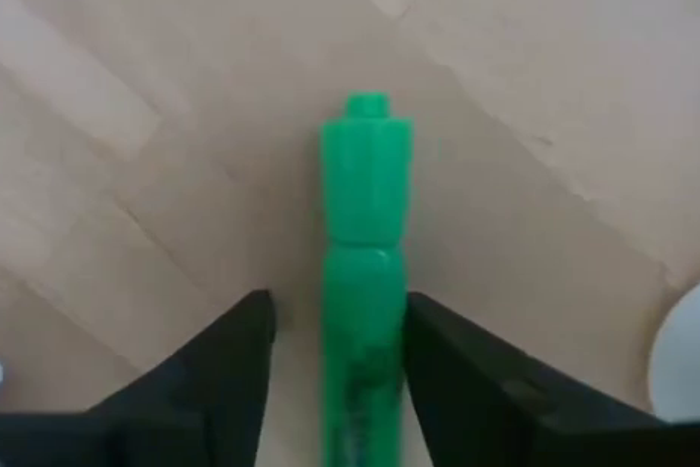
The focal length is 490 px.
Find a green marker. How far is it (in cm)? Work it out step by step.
Location: (362, 316)
Endpoints: (321, 302), (405, 302)
Span in the image = 405 - 321 = 84 px
Physical span ≈ 1.7 cm
Distance = focal length * physical span / span in the image = 490 * 1.7 / 84 = 9.9 cm
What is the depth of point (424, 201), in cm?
10.3
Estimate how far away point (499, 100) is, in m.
0.101
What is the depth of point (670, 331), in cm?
10.6
